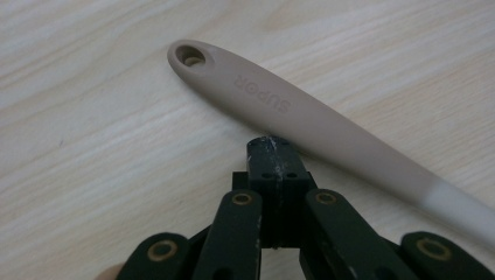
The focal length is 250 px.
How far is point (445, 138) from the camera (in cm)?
11.7
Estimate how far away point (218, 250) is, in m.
0.052
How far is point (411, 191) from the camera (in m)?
0.097
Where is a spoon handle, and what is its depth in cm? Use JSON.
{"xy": [280, 110], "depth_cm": 8.9}
